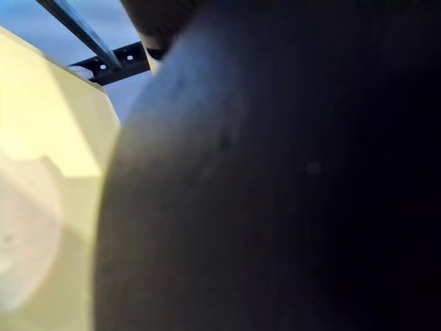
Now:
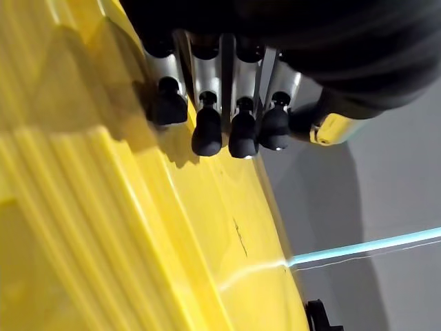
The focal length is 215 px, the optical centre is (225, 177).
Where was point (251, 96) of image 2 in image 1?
moved
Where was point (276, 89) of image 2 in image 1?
moved
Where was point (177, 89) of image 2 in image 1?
moved
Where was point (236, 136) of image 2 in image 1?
moved
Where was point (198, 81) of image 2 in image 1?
moved
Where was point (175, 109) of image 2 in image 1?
moved
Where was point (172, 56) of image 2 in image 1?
moved
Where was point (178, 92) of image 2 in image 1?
moved
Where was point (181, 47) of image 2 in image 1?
moved
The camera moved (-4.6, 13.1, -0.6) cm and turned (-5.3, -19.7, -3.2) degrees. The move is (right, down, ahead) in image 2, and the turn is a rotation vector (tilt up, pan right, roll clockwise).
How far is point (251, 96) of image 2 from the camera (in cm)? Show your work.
In image 1: it moved, so can't triangulate
Depth by eye ~ 9.0 cm
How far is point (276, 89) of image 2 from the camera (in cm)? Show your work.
In image 1: it moved, so can't triangulate
Depth by eye ~ 8.4 cm
